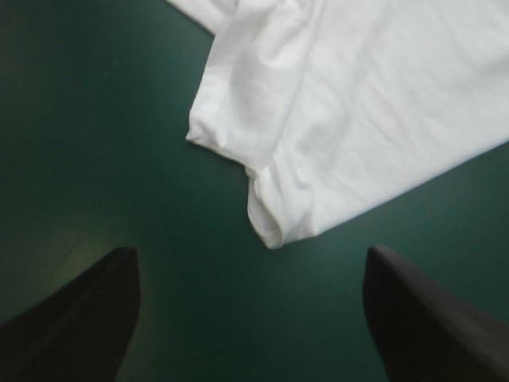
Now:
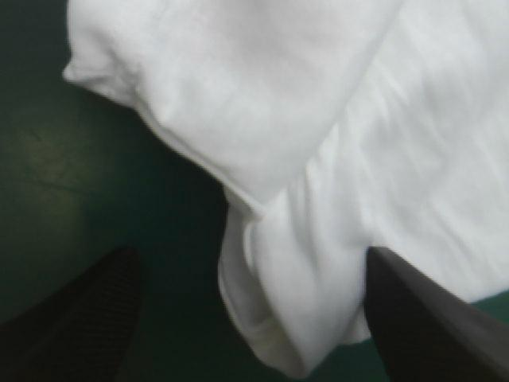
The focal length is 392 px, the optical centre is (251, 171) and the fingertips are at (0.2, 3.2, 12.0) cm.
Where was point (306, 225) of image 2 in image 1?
[277, 179]
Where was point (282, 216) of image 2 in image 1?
[268, 175]
